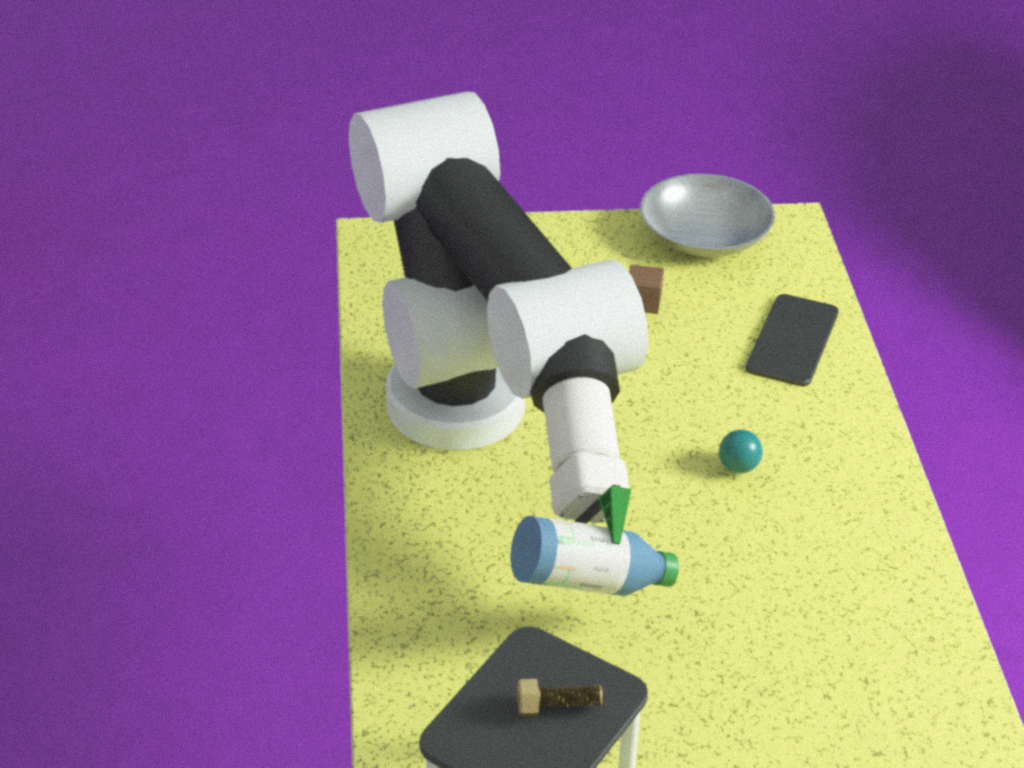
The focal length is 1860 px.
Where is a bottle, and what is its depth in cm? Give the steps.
Position in the image: (587, 558)
Opposite edges: (511, 547), (678, 570)
Apparent span = √((678 - 511)² + (570 - 547)²) = 169 px
Real span ≈ 14.7 cm
Distance from the camera = focal length · real span / apparent span = 1860 · 14.7 / 169 = 161.8 cm
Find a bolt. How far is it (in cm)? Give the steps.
Position in the image: (553, 697)
Opposite edges: (517, 698), (601, 698)
Apparent span = 601 - 517 = 84 px
Real span ≈ 6.3 cm
Distance from the camera = focal length · real span / apparent span = 1860 · 6.3 / 84 = 139.5 cm
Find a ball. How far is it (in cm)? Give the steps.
Position in the image: (740, 451)
Opposite edges: (725, 467), (755, 436)
Apparent span = √((755 - 725)² + (467 - 436)²) = 43 px
Real span ≈ 4.1 cm
Distance from the camera = focal length · real span / apparent span = 1860 · 4.1 / 43 = 177.3 cm
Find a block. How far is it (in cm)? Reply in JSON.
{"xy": [648, 286], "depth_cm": 196.1}
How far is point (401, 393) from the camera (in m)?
1.816
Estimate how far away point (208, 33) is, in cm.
409.7
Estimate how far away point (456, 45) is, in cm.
407.9
